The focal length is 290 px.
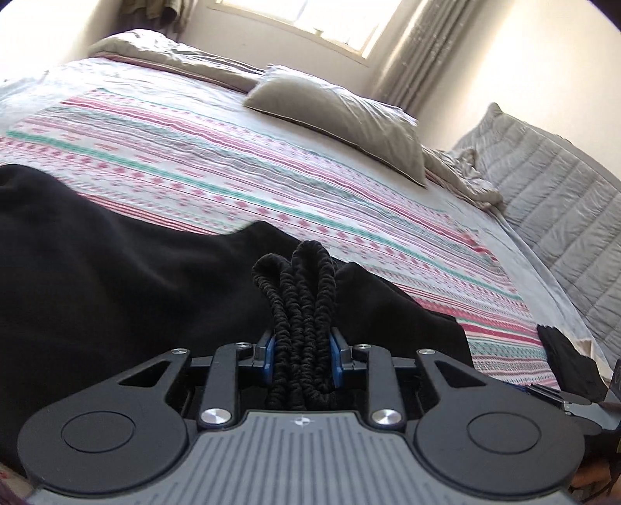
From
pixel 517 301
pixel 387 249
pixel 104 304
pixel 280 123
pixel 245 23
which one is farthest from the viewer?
pixel 245 23

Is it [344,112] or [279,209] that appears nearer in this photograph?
[279,209]

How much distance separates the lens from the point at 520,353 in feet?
1.289

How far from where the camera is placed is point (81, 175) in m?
0.254

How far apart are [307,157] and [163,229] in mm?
431

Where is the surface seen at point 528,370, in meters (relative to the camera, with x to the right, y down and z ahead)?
(0.404, 0.189, 0.368)

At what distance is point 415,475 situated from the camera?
42 mm

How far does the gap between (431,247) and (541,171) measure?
3.810 ft

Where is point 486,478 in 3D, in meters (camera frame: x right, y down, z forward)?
(0.036, 0.042, 0.035)

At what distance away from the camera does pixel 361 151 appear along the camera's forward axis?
86.3cm

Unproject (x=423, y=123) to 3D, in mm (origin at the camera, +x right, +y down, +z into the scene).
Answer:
(1095, -1270, 2213)

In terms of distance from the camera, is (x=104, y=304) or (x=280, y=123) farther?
(x=280, y=123)

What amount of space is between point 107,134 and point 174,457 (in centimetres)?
46.2

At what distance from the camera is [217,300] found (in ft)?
0.698

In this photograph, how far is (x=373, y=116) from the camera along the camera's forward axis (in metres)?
0.845

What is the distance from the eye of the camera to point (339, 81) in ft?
6.944

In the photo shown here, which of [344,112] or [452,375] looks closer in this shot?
[452,375]

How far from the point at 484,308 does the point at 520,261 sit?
724 mm

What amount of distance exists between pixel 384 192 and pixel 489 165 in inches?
45.81

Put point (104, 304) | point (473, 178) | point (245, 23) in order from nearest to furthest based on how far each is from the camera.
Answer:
point (104, 304)
point (473, 178)
point (245, 23)

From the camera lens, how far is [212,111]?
1.936 ft

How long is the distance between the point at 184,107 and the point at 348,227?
0.473 meters

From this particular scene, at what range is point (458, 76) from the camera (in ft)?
5.917
